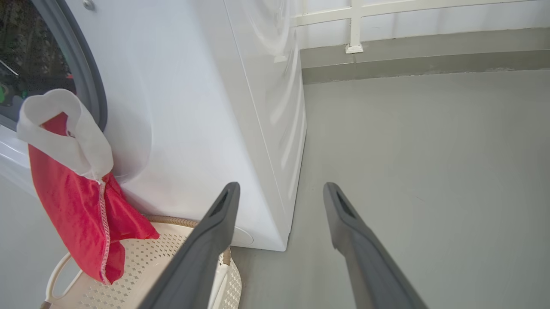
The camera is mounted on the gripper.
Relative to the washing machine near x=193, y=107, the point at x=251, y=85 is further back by 0.03 meters.
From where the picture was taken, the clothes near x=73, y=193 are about 0.30 meters away.
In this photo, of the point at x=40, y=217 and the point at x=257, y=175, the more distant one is the point at x=40, y=217.
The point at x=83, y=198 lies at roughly 0.30 meters from the camera.
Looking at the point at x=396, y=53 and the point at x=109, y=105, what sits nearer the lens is the point at x=109, y=105.
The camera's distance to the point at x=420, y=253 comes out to 0.38 meters.
